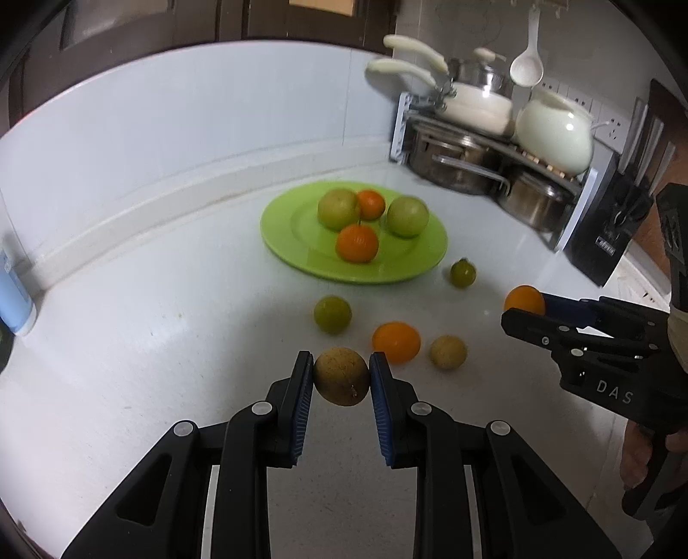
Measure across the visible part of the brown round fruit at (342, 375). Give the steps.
True size ≈ 2.7 cm
Endpoints: (342, 347), (342, 406)
Apparent size = 406 - 347 = 59 px
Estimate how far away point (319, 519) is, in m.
0.112
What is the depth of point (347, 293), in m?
0.244
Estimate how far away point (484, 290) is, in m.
0.263
